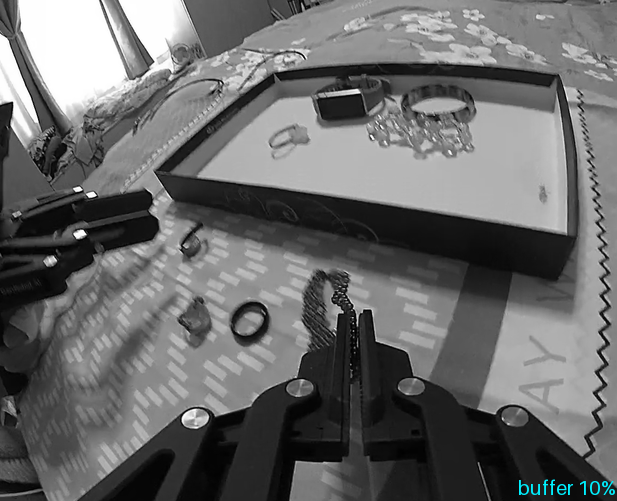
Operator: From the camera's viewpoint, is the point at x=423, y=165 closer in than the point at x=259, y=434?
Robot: no
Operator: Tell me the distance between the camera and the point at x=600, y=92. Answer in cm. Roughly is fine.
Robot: around 31 centimetres
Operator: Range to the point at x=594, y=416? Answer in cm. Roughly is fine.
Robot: around 8 centimetres
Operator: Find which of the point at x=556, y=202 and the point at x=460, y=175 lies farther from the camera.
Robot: the point at x=460, y=175
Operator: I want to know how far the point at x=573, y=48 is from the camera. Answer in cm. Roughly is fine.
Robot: around 47 centimetres
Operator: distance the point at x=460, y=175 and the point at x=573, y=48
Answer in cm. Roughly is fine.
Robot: around 71 centimetres
